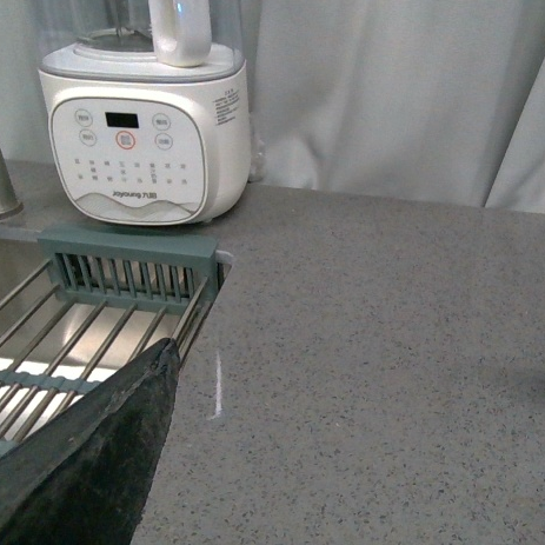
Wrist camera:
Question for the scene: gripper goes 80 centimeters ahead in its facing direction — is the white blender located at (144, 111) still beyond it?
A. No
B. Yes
A. No
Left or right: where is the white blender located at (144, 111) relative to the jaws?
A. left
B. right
A. left
